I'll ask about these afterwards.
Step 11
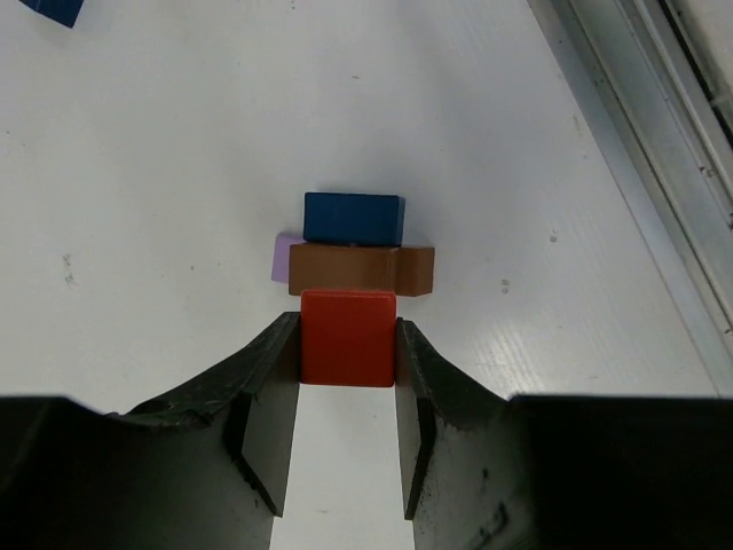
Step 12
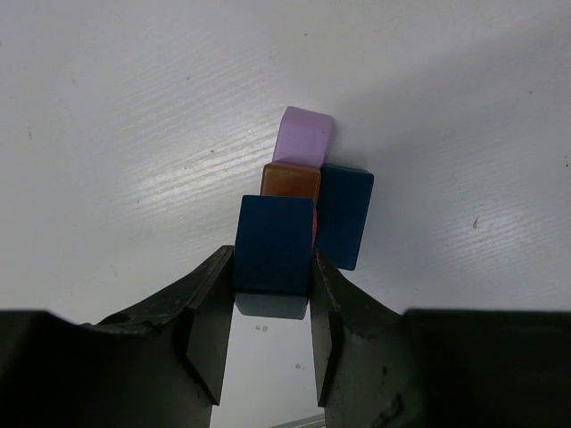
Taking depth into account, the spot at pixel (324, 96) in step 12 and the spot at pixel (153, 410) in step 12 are 0.197 metres apart.
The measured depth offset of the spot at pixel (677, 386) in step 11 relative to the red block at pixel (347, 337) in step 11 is 0.127 metres.
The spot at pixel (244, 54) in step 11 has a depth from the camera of 0.305 metres.
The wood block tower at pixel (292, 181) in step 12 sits 0.178 metres from the camera.
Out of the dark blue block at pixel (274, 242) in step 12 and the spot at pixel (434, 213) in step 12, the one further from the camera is the spot at pixel (434, 213) in step 12.
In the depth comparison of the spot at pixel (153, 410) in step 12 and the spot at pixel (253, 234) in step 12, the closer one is the spot at pixel (153, 410) in step 12.
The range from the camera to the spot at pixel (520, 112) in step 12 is 0.212 metres.
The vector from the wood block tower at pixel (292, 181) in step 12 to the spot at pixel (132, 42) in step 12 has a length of 0.144 metres.
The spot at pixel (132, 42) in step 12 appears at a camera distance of 0.221 metres.
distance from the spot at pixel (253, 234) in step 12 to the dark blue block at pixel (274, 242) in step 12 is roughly 0.008 metres
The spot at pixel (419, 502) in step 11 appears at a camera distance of 0.081 metres.
